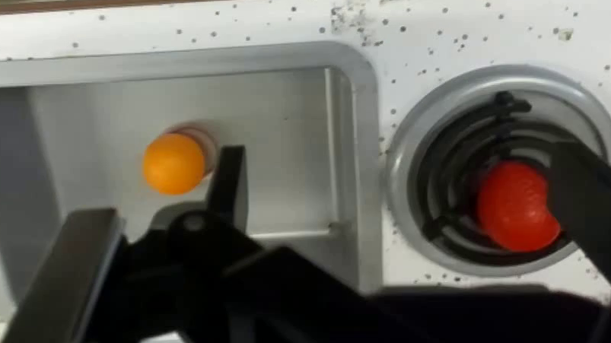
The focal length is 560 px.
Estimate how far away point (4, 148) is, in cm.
38.4
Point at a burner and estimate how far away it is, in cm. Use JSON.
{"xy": [489, 138], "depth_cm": 31.5}
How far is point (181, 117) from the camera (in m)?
0.41
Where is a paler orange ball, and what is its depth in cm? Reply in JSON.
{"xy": [174, 160], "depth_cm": 38.4}
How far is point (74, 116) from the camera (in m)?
0.41
